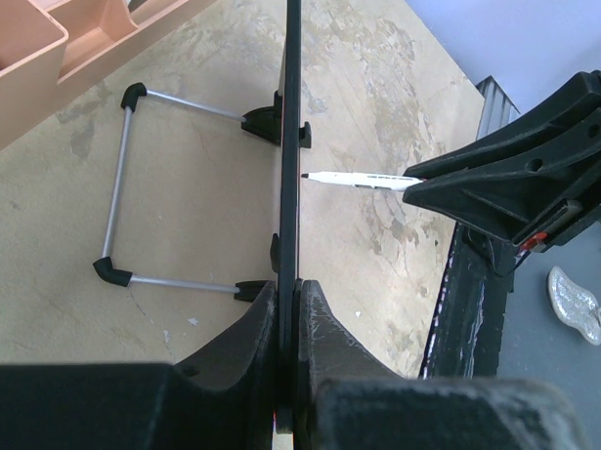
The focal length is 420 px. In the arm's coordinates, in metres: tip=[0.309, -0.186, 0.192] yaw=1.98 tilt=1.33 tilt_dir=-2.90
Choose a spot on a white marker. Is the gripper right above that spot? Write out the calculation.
White marker: pixel (396, 185)
Spot straight below the gripper: (151, 351)
Error right in the image ≈ 0.106 m
Error up in the image ≈ 0.100 m
Image right, in the arm's axes = (cos(yaw), sin(yaw)) = (cos(1.98), sin(1.98)) = (-0.398, 0.917)
Image up, in the arm's axes = (-sin(yaw), cos(yaw)) = (-0.917, -0.398)
Move = error right · image right + error up · image up = 0.106 · (-0.398, 0.917) + 0.100 · (-0.917, -0.398) = (-0.134, 0.057) m
Goal = tip + move = (0.309, -0.186) + (-0.134, 0.057) = (0.175, -0.129) m
Length of the move = √((-0.134)² + 0.057²) = 0.146 m
Lined up (within 0.02 m)? 0.146 ≥ 0.02, so no
